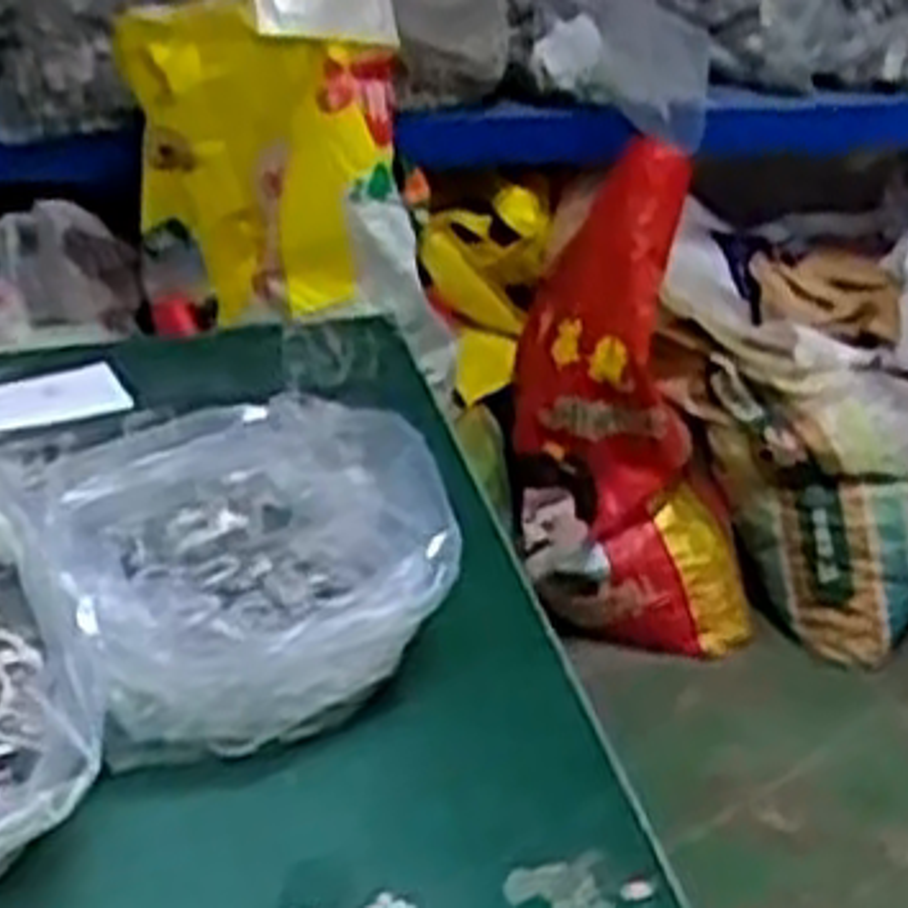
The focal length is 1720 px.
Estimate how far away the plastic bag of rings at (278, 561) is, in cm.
64.6
